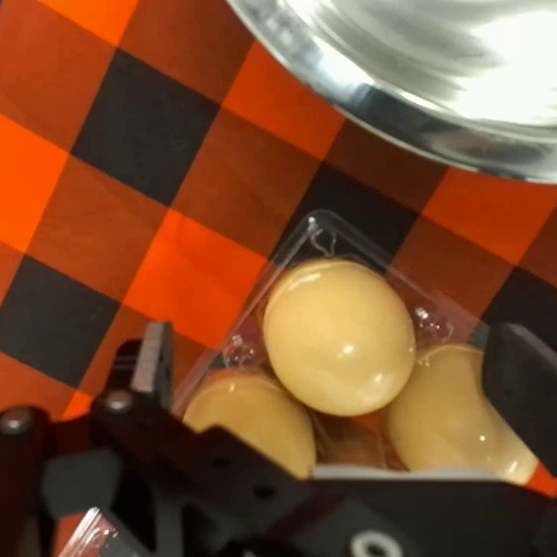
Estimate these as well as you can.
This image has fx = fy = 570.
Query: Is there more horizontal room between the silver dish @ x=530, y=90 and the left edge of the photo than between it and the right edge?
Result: Yes.
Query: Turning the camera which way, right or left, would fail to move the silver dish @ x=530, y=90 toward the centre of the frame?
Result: Left.
